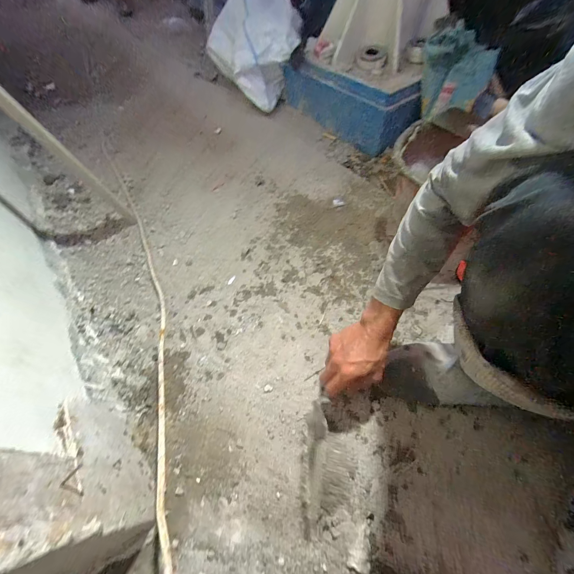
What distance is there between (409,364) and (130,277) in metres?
0.698

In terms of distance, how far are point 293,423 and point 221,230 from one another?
21.92 inches

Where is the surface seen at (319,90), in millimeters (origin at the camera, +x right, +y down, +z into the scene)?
(121, -742, 1008)

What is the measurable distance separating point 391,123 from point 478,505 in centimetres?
103.7

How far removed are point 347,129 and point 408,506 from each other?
1.096 meters

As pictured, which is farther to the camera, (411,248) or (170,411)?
(170,411)

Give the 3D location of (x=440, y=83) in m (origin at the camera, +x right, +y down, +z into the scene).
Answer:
(0.496, -0.657, 0.862)

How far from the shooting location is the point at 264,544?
1.300 ft

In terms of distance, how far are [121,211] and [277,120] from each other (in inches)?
31.24

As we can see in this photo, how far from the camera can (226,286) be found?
0.685 metres

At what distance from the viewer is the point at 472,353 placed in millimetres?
330

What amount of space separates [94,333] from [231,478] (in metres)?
0.407

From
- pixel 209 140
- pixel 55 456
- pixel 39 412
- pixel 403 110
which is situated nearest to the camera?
pixel 55 456

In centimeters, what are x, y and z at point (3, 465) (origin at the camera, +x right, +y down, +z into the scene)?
(-25.9, 16.3, 24.5)

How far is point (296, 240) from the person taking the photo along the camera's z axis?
0.770 metres

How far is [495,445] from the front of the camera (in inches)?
19.16

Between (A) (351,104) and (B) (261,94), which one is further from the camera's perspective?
(B) (261,94)

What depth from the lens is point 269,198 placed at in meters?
0.874

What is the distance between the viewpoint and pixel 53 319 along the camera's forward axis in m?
0.511

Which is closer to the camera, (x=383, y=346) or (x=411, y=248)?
(x=411, y=248)

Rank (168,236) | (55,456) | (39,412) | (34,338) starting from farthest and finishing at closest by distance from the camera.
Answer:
1. (168,236)
2. (34,338)
3. (39,412)
4. (55,456)

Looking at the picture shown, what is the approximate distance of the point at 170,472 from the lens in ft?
1.537

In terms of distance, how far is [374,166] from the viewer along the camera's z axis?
3.108 ft
